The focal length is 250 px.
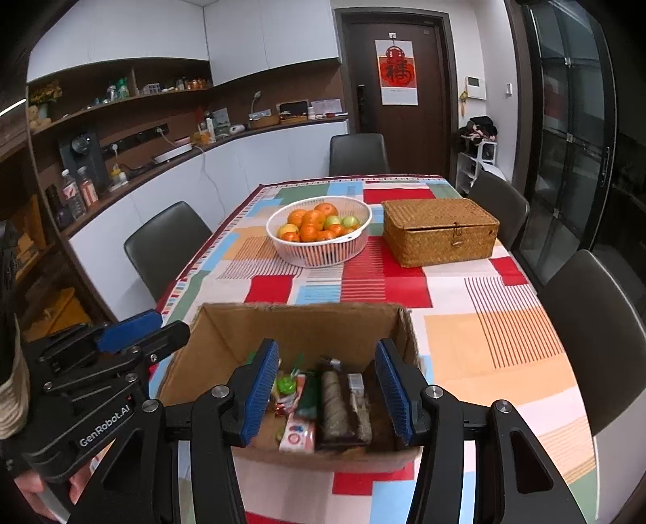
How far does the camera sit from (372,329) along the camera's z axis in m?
0.261

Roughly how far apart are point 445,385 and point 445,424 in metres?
0.297

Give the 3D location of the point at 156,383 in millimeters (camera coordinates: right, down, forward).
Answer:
(-308, 192, 344)

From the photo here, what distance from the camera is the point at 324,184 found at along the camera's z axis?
102.1 cm

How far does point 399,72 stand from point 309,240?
7.042ft

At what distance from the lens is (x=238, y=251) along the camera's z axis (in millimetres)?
654

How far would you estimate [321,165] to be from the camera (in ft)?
5.938

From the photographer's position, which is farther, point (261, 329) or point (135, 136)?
point (135, 136)

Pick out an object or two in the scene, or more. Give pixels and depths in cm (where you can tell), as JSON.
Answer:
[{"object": "dark chocolate pack", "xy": [343, 403]}, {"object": "colourful tablecloth", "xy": [464, 323], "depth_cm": 38.1}, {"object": "closed wicker box", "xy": [440, 232], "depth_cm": 46.3}, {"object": "open cardboard box", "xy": [299, 323], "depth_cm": 26.5}, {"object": "pink packet", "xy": [298, 433]}]

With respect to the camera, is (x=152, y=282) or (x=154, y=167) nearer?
(x=152, y=282)

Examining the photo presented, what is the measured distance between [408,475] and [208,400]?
0.279m

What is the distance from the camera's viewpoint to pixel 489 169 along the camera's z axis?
150.4 cm

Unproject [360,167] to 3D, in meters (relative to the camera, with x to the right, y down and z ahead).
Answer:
(0.221, -0.720, 1.505)

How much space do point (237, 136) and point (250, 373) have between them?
6.841 ft

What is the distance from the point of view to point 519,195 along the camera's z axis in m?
0.537

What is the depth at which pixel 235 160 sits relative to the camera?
1.706 meters

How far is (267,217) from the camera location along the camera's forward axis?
0.810 m

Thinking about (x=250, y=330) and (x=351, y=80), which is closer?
(x=250, y=330)
